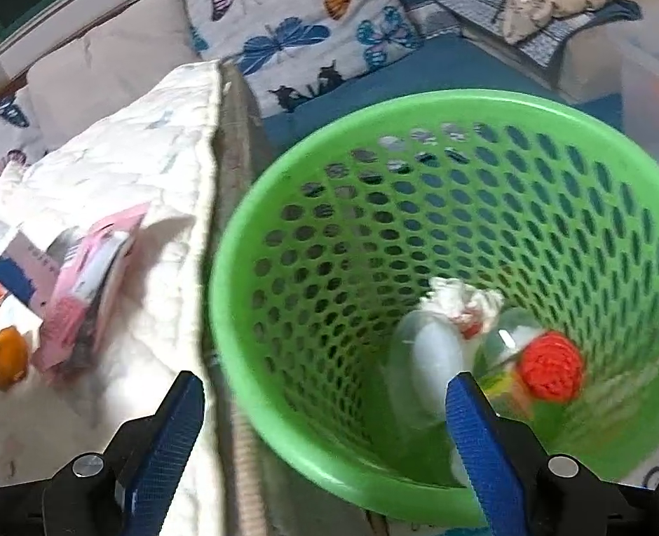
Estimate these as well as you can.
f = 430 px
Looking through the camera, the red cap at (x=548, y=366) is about 304 mm away.
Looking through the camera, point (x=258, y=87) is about 1085 mm away.
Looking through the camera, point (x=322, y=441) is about 173 mm away.
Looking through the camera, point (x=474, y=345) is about 335 mm away.
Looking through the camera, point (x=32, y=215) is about 440 mm away.
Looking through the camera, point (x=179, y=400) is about 98 mm away.
